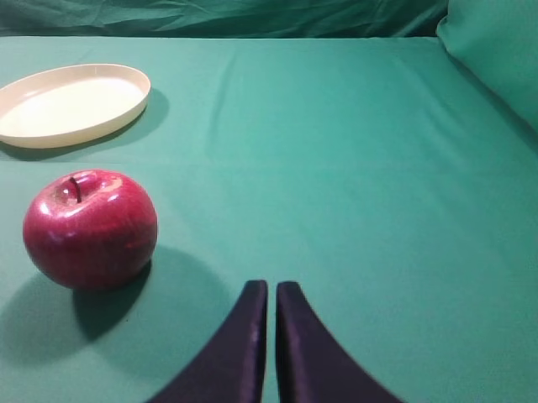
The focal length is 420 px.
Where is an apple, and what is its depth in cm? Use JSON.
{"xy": [89, 227], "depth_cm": 24.5}
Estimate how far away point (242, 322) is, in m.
0.094
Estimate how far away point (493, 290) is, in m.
0.283
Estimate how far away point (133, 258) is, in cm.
26.6
